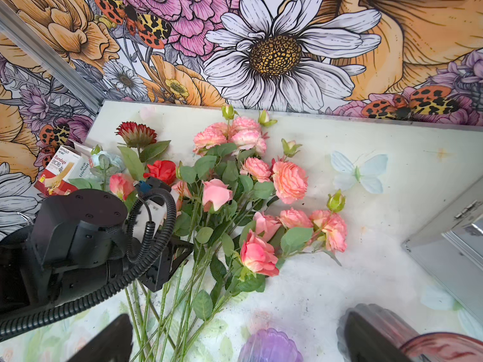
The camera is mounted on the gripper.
> Along the approach direction, how far is the red rose at x=163, y=170 past the fingertips in centimeters?
40.7
> In order to align with the red rose at x=163, y=170, should the arm translate left or right?
left
